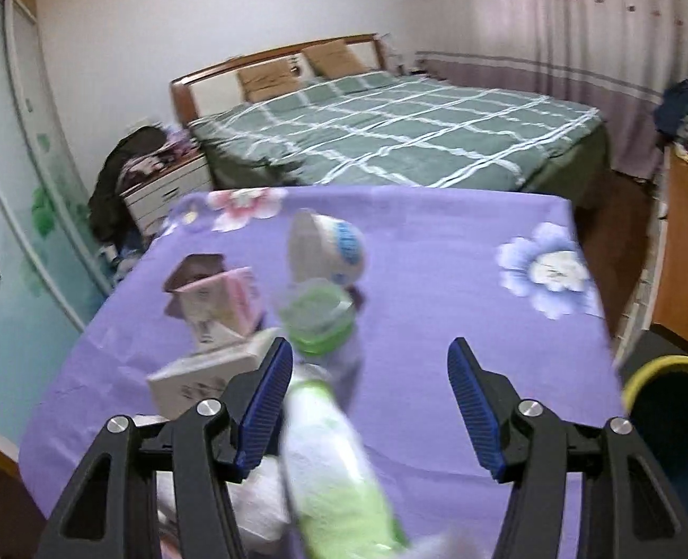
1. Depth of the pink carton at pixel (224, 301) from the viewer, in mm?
213
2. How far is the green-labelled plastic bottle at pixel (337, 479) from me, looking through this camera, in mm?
150
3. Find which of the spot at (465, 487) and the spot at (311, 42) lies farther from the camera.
spot at (311, 42)
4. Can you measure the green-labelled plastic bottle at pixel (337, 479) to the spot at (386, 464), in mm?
62
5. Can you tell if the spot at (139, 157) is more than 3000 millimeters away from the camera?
No.
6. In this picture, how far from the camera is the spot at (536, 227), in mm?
339
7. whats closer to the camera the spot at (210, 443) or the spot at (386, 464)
spot at (210, 443)
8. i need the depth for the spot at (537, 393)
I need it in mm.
209
